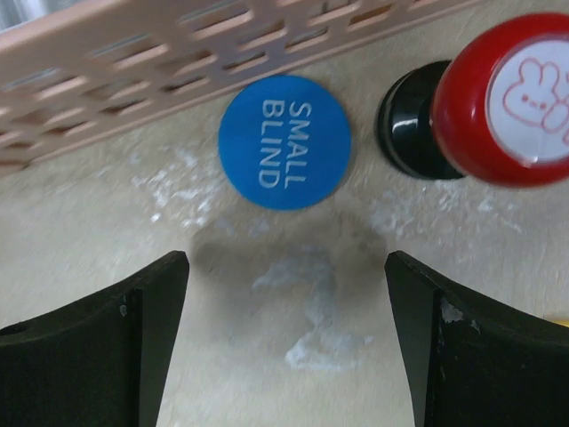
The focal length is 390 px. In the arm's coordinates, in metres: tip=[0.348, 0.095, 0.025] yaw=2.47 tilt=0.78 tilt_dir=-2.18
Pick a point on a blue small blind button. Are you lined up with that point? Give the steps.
Blue small blind button: pixel (284, 135)
Going straight down, the gripper lands at: (288, 255)
Error right in the image: about 0.000 m
Error up in the image: about 0.047 m
Image right, in the arm's axes = (cos(yaw), sin(yaw)) = (cos(2.47), sin(2.47)) = (-0.783, 0.622)
Image up, in the arm's axes = (-sin(yaw), cos(yaw)) = (-0.622, -0.783)
Move = error right * image right + error up * image up = 0.000 * (-0.783, 0.622) + 0.047 * (-0.622, -0.783) = (-0.029, -0.037) m
New position = tip + move = (0.348, 0.095) + (-0.029, -0.037) = (0.319, 0.058) m
Length of the move = sqrt((-0.029)^2 + (-0.037)^2) = 0.047 m
Lined up (within 0.02 m)? 0.047 >= 0.02, so no
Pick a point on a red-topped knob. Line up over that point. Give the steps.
Red-topped knob: pixel (528, 106)
Going straight down, the gripper lands at: (288, 255)
Error right in the image: about 0.052 m
Error up in the image: about 0.045 m
Image right, in the arm's axes = (cos(yaw), sin(yaw)) = (cos(2.47), sin(2.47)) = (-0.783, 0.622)
Image up, in the arm's axes = (-sin(yaw), cos(yaw)) = (-0.622, -0.783)
Move = error right * image right + error up * image up = 0.052 * (-0.783, 0.622) + 0.045 * (-0.622, -0.783) = (-0.069, -0.003) m
New position = tip + move = (0.348, 0.095) + (-0.069, -0.003) = (0.279, 0.092) m
Length of the move = sqrt((-0.069)^2 + (-0.003)^2) = 0.069 m
Lined up before moving (within 0.02 m)? 0.069 >= 0.02, so no
